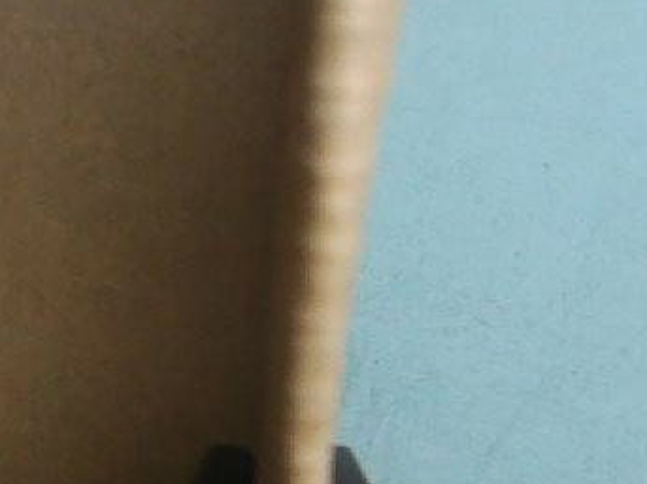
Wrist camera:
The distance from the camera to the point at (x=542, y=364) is 38.5 centimeters.
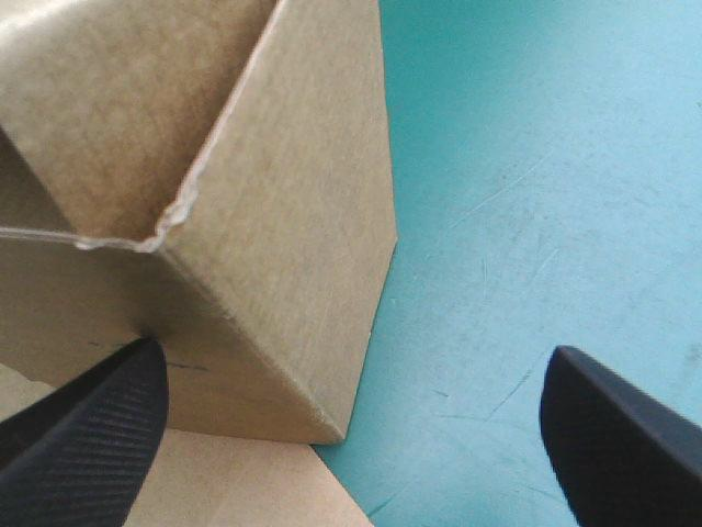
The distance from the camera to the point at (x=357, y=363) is 23.0 centimeters.
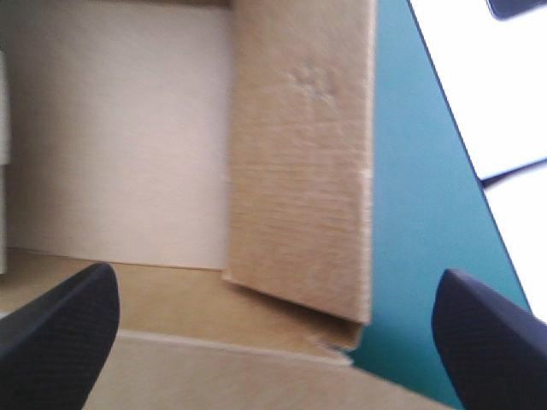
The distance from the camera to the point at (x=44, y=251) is 31.5 centimeters.
